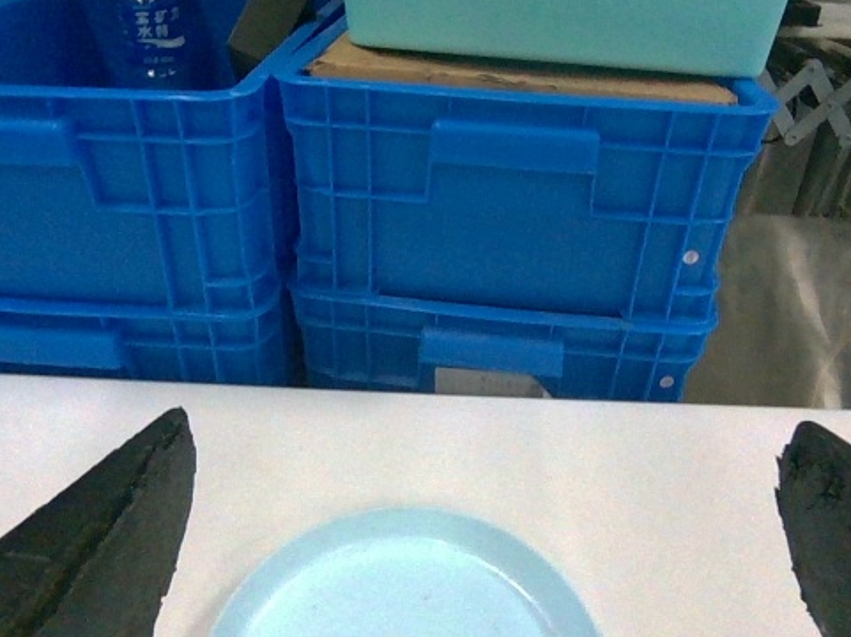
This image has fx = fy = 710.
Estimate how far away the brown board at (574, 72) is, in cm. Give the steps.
Real span ≈ 27.1 cm
Edges: (322, 54), (717, 83)
Apparent span = √((717 − 322)² + (83 − 54)²) = 396 px
Depth = focal length × real span / apparent span = 710 × 27.1 / 396 = 48.6 cm
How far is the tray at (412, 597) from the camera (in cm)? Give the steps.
Real span ≈ 17.2 cm
Edges: (230, 597), (577, 597)
Apparent span = 577 − 230 = 347 px
Depth = focal length × real span / apparent span = 710 × 17.2 / 347 = 35.2 cm
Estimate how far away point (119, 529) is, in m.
0.077
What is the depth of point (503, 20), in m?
0.484
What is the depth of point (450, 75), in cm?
46.2
